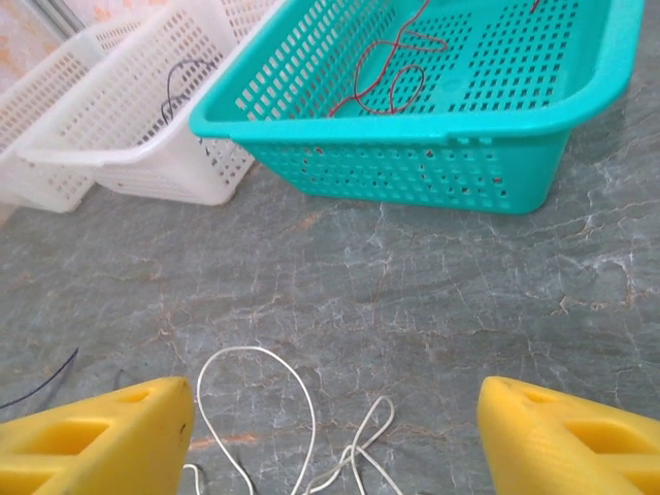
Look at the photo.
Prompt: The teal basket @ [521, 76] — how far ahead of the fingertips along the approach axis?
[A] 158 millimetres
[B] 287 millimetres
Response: B

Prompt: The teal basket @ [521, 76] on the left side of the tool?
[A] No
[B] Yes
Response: A

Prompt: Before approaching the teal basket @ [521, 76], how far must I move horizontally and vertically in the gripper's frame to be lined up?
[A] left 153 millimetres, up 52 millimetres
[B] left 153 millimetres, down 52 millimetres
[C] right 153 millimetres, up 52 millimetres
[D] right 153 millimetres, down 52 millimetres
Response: C

